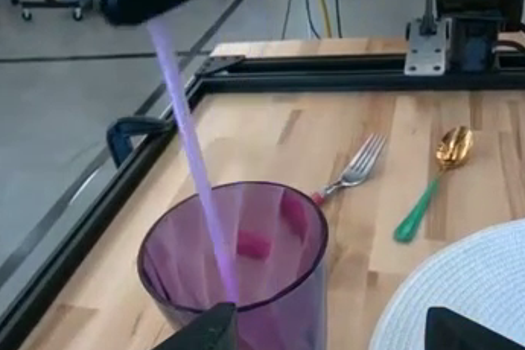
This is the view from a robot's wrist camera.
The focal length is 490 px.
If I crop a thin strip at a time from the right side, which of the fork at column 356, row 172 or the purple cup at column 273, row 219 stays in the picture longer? the purple cup
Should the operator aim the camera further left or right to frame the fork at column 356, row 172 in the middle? right
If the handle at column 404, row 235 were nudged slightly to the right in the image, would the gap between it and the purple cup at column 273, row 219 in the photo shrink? no
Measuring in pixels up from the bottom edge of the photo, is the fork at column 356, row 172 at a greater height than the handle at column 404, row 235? yes
